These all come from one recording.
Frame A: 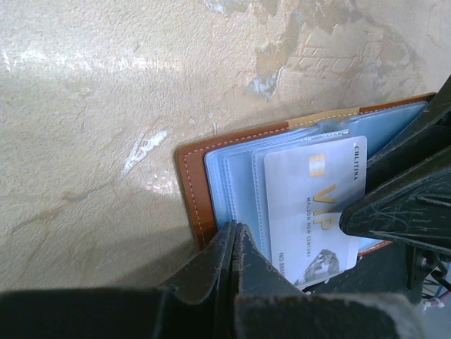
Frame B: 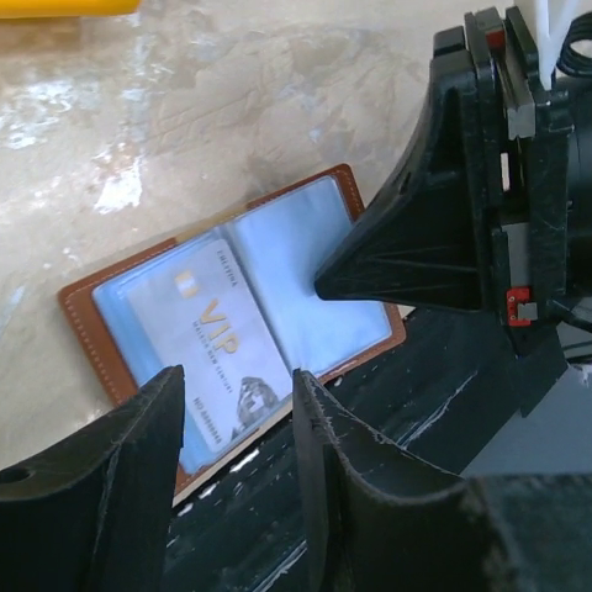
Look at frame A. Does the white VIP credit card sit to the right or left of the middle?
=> right
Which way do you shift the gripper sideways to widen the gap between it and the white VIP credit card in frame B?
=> right
